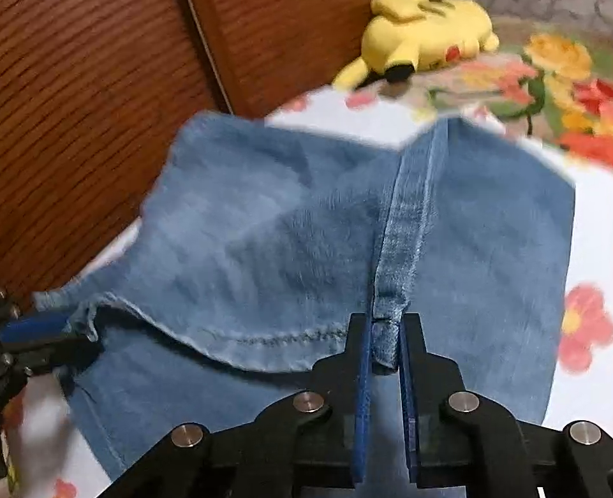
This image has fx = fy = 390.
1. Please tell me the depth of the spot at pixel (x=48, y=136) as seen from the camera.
62.8 centimeters
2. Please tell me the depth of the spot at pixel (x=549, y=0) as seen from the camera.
142.4 centimeters
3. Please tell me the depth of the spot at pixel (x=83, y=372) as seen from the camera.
21.2 centimeters
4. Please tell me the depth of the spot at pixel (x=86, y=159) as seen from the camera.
70.2 centimeters
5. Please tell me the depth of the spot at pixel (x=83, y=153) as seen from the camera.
69.2 centimeters
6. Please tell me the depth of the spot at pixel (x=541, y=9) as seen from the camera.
149.5 centimeters
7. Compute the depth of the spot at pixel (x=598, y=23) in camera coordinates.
130.2 centimeters
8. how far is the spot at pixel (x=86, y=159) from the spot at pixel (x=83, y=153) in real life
1.5 centimeters
